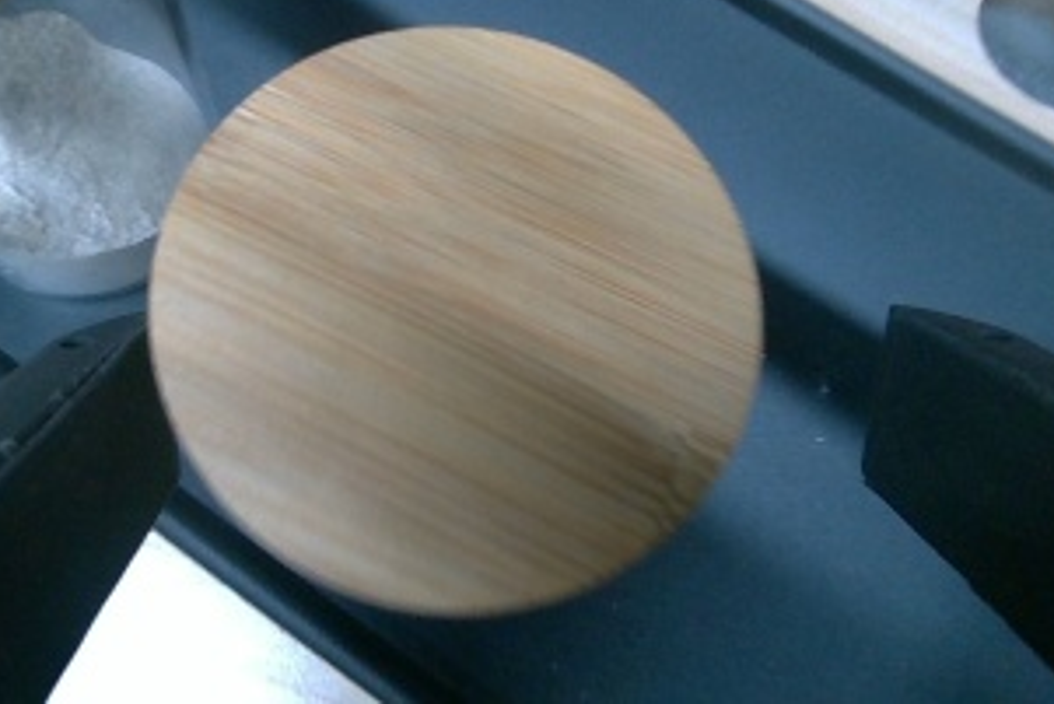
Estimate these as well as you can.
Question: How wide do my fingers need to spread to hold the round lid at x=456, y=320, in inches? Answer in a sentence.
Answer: A gripper closing on the round lid at x=456, y=320 needs an opening of about 2.7 in.

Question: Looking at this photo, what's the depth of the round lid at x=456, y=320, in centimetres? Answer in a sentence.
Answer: In this image, the depth of the round lid at x=456, y=320 is roughly 8.3 cm.

